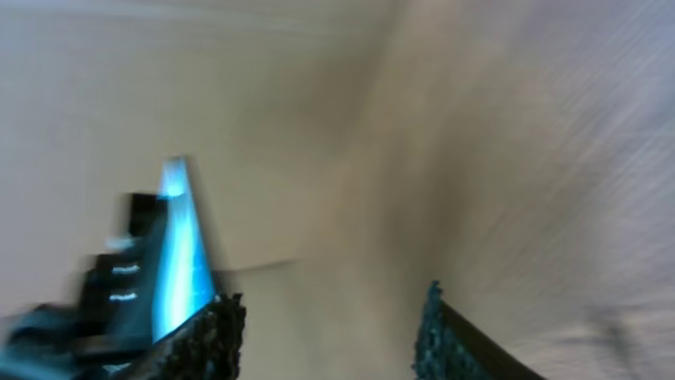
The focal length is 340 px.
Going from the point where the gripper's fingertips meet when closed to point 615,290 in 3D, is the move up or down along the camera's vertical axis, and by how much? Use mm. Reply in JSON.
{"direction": "down", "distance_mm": 39}

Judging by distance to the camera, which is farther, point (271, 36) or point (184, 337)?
point (271, 36)

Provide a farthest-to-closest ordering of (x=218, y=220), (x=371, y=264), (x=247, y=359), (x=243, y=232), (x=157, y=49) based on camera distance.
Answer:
(x=247, y=359), (x=243, y=232), (x=218, y=220), (x=371, y=264), (x=157, y=49)

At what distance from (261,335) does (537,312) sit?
76.1 cm

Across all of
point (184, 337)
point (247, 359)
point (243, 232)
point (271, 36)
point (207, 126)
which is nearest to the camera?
point (184, 337)

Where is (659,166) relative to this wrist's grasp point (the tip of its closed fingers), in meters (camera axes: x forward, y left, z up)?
(0.120, -0.205, 0.049)

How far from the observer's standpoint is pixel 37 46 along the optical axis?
0.33m

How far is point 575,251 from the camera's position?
0.874ft

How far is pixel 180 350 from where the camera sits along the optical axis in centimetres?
6.2

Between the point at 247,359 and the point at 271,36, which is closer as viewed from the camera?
the point at 271,36

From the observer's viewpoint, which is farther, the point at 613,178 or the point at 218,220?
the point at 218,220

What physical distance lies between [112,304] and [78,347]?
1.08 inches

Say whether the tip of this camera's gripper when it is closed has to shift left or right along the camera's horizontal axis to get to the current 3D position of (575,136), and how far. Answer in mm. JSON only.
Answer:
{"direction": "right", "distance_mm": 181}

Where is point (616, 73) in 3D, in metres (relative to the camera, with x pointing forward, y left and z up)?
(0.227, -0.189, 0.077)

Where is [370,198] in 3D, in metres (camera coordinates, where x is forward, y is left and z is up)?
(0.523, -0.055, -0.016)

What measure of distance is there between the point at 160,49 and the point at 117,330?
29.6cm

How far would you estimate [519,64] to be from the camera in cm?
28.5

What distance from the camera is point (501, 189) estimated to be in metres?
0.32

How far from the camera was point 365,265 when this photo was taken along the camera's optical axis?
566 millimetres

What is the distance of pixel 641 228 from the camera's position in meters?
0.23

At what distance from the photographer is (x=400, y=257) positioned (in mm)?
476

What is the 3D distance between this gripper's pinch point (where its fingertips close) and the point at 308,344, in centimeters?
89.4

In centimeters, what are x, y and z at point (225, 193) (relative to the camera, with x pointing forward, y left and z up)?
(60.6, 19.4, -0.9)

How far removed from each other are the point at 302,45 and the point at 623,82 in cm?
32.2

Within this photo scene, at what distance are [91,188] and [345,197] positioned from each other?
386mm

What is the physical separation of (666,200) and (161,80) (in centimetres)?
46.7

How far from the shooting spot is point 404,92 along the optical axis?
41.9 cm
